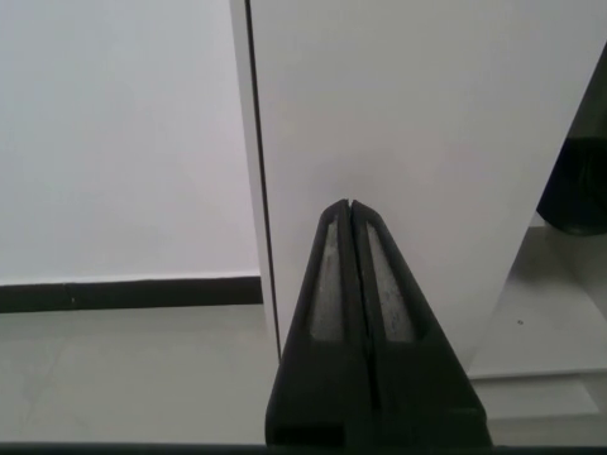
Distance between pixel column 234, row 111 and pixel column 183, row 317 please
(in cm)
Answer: about 41.3 cm
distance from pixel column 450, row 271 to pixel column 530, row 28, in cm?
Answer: about 21.8 cm
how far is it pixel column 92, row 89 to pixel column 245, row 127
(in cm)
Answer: about 37.3 cm
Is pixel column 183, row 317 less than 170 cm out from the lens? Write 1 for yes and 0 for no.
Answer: 1
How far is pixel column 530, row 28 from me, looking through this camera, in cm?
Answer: about 25.9 cm
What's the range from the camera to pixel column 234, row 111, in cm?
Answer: about 57.3 cm
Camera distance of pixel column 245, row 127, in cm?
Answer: about 28.4 cm
